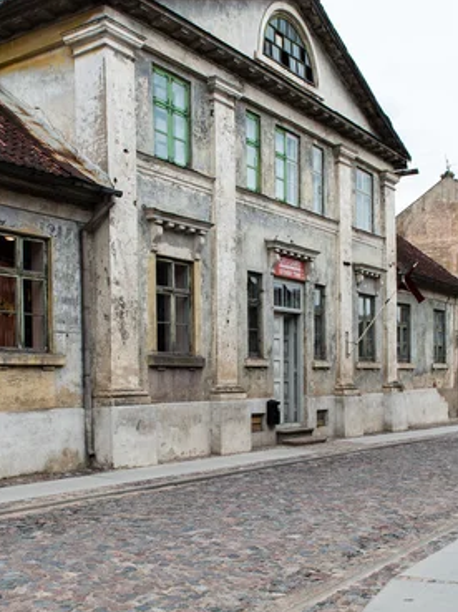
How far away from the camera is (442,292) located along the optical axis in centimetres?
2954

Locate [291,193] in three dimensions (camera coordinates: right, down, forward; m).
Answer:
(1.47, -2.65, 20.03)

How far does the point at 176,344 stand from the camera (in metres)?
15.9

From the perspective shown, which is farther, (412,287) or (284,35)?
(412,287)

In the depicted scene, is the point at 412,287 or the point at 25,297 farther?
the point at 412,287

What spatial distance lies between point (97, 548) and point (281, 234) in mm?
12593

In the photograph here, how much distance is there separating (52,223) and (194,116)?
4492 millimetres

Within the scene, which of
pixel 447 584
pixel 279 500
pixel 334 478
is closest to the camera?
pixel 447 584

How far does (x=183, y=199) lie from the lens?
16.1m

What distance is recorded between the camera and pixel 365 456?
1654 cm

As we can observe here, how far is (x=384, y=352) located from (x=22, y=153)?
13.6m

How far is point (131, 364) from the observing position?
14180 millimetres

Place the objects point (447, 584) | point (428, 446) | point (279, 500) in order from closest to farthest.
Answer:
1. point (447, 584)
2. point (279, 500)
3. point (428, 446)

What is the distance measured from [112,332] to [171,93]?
510 centimetres

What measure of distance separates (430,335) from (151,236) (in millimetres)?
15741

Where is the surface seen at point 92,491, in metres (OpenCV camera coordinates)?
(-1.85, 2.50, 11.05)

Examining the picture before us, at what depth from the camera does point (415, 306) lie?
27519 millimetres

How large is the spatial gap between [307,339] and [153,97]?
7.20m

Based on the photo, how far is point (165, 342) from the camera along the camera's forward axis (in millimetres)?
15604

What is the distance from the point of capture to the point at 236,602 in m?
5.66

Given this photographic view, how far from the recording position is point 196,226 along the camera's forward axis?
1630cm

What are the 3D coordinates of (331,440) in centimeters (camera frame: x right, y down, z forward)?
(248, 326, 2010)

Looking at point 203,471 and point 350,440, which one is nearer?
point 203,471
